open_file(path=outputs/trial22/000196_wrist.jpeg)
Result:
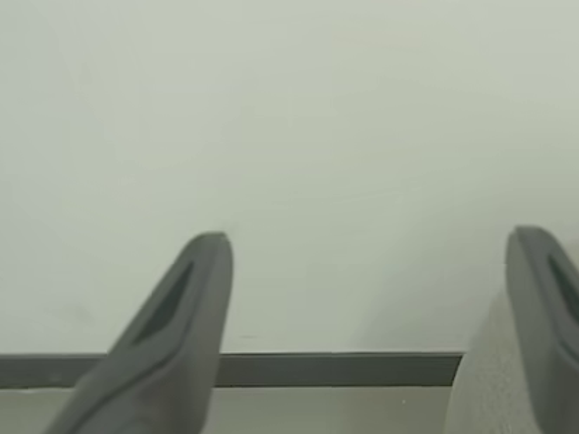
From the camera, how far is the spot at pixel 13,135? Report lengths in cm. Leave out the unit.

62.5

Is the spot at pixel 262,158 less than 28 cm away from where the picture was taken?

no

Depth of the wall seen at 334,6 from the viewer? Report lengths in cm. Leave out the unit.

54.3

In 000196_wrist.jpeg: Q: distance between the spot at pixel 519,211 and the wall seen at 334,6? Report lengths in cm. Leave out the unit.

24.9

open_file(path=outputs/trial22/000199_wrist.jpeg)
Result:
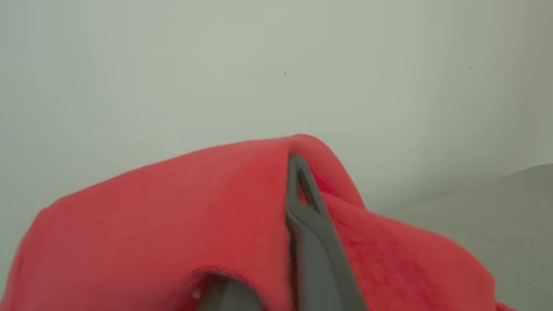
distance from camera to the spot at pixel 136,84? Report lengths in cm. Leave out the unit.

43.2

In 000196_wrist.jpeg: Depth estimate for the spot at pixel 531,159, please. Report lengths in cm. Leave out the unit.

59.9

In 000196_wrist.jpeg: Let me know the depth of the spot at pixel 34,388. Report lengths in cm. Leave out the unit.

77.4

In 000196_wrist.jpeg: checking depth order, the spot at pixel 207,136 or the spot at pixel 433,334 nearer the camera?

spot at pixel 207,136

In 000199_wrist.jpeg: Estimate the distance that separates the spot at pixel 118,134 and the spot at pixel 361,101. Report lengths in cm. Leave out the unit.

41.3

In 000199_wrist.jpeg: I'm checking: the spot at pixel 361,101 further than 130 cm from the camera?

no

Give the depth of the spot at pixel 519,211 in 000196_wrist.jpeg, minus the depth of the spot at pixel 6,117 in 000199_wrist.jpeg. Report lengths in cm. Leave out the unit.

23.4

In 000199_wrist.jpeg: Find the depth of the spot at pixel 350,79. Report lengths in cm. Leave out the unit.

57.7

